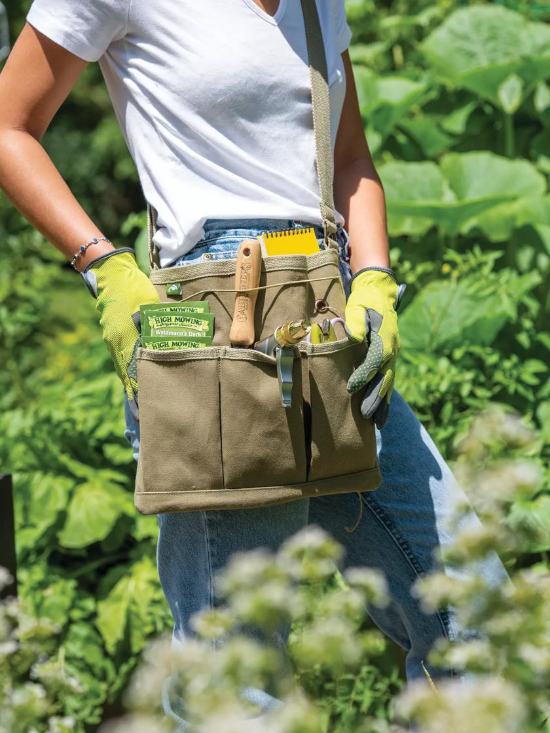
Camera-to-wooden-handled trowel range, in m? Roughly is fine.
1.6 metres.
Could you estimate how far the seed packet located at (175, 307) is from the camera, in m? Roughly is fine.
1.6 metres.
